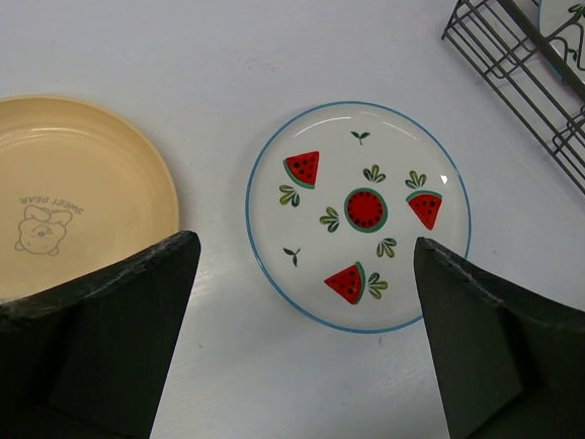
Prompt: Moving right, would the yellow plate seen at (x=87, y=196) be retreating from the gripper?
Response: No.

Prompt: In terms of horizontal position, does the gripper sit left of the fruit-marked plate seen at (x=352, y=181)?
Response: Yes.

